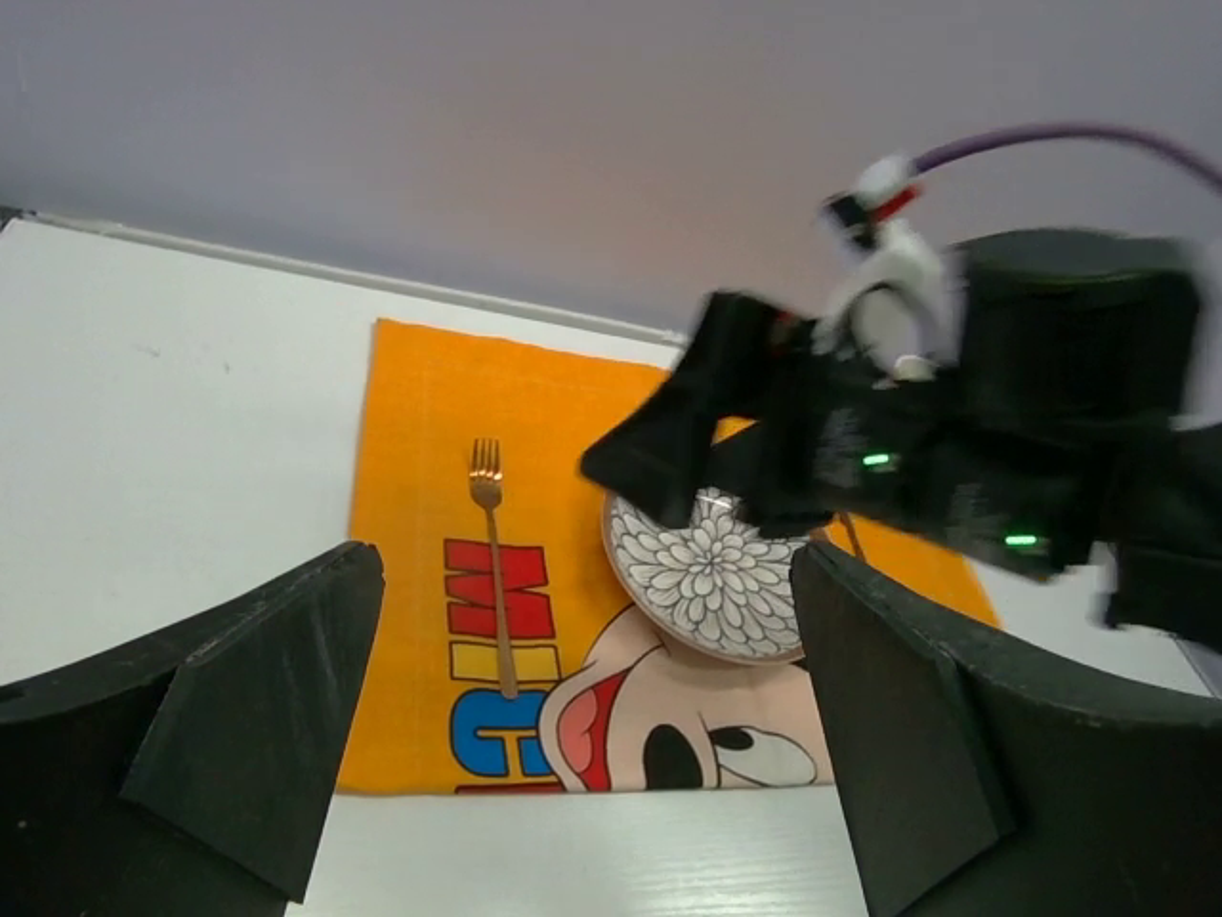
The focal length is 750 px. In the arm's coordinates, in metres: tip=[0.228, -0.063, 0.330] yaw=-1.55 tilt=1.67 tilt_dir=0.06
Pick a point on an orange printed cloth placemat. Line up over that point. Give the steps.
Orange printed cloth placemat: at (621, 707)
Going straight down, the gripper lands: below the picture
Error right in the picture ≈ 0.119 m
Error up in the picture ≈ 0.144 m
Picture right, in the arm's axes = (cos(yaw), sin(yaw)) = (cos(-1.55), sin(-1.55)) = (0.021, -1.000)
Picture up, in the arm's axes = (-sin(yaw), cos(yaw)) = (1.000, 0.021)
Move = error right * picture right + error up * picture up = 0.119 * (0.021, -1.000) + 0.144 * (1.000, 0.021) = (0.146, -0.116) m
New position = tip + move = (0.228, -0.063) + (0.146, -0.116) = (0.374, -0.179) m
Distance to move = sqrt(0.146^2 + (-0.116)^2) = 0.186 m
Lined up before moving (within 0.02 m)? 0.186 >= 0.02, so no
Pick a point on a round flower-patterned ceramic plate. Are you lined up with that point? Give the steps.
Round flower-patterned ceramic plate: at (711, 581)
Going straight down, the gripper lands: below the picture
Error right in the picture ≈ 0.189 m
Error up in the picture ≈ 0.258 m
Picture right, in the arm's axes = (cos(yaw), sin(yaw)) = (cos(-1.55), sin(-1.55)) = (0.021, -1.000)
Picture up, in the arm's axes = (-sin(yaw), cos(yaw)) = (1.000, 0.021)
Move = error right * picture right + error up * picture up = 0.189 * (0.021, -1.000) + 0.258 * (1.000, 0.021) = (0.262, -0.184) m
New position = tip + move = (0.228, -0.063) + (0.262, -0.184) = (0.490, -0.247) m
Distance to move = sqrt(0.262^2 + (-0.184)^2) = 0.320 m
Lined up (within 0.02 m)? 0.320 >= 0.02, so no
